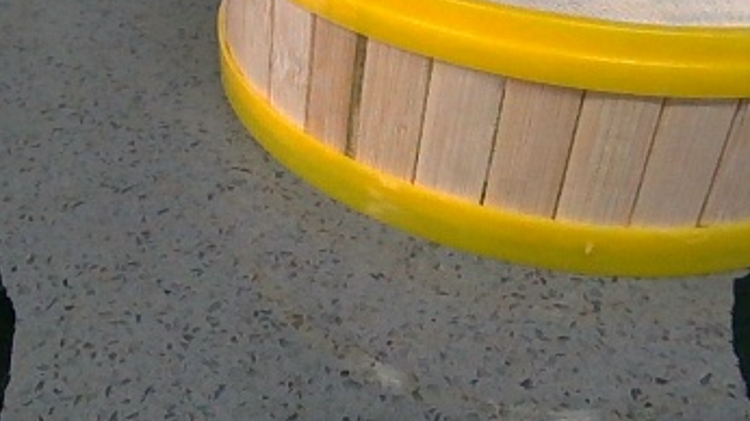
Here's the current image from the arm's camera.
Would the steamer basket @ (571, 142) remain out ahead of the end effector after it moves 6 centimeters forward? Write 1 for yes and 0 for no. 1
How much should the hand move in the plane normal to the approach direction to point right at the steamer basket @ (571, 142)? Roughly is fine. Go 6 centimeters right and 3 centimeters down.
